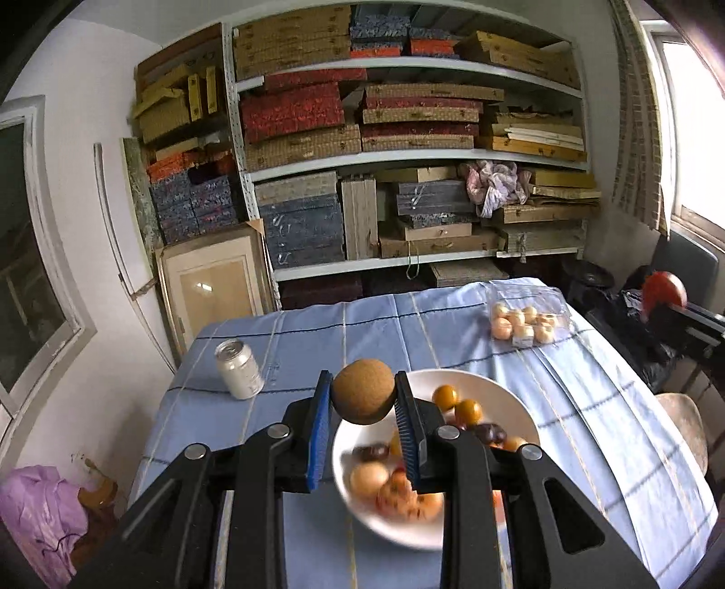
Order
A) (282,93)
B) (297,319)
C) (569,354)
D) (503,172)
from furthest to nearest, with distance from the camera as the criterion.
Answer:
1. (503,172)
2. (282,93)
3. (297,319)
4. (569,354)

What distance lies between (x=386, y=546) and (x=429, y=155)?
1.34m

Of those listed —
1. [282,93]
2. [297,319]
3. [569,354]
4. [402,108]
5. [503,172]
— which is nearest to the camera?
[569,354]

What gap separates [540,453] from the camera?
0.196 feet

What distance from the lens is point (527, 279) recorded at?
0.66 m

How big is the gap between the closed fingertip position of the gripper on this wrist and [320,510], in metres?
0.24

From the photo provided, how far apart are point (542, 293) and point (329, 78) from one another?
1077mm

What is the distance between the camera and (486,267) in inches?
56.33

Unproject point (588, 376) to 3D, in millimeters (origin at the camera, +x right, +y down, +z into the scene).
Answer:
(389, 117, 357)

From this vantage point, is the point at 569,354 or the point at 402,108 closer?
the point at 569,354

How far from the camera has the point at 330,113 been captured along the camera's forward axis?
92.1 cm

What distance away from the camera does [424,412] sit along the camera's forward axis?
88 mm

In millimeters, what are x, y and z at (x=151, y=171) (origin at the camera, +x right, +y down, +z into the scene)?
(-1181, -762, 1063)

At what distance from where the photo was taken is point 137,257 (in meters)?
1.07

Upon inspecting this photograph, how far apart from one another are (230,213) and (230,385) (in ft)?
3.74

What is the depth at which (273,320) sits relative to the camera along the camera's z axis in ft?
2.02

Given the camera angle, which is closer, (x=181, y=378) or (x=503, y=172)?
(x=181, y=378)

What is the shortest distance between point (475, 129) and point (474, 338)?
1177 mm

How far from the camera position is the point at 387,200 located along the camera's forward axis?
1.34 metres

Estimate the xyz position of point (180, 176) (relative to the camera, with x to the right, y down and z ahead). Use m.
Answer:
(-0.975, -0.700, 1.117)

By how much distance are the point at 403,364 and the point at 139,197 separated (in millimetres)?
1552

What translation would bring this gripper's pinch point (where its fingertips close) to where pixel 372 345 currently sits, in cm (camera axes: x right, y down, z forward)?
(1.5, 3.3, 38.2)

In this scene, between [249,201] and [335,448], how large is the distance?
1227 mm

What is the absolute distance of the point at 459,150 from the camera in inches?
43.20

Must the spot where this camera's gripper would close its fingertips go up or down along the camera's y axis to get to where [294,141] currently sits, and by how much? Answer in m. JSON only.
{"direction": "up", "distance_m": 0.763}

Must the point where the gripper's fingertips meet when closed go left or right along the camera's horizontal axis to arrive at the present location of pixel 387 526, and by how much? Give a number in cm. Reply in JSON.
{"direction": "right", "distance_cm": 2.4}

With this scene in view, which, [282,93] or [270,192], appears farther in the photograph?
[270,192]
